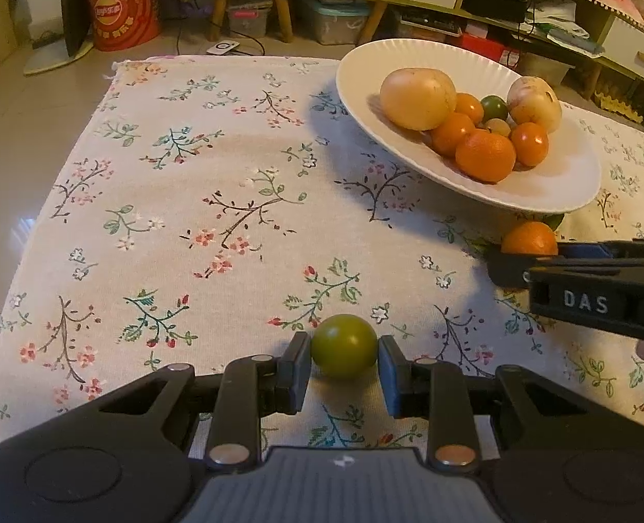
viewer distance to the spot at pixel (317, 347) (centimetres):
15.0
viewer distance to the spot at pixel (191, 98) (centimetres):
27.2
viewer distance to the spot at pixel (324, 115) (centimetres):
26.6
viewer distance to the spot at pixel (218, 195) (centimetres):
21.7
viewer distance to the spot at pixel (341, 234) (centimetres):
21.4
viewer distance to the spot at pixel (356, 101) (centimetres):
22.8
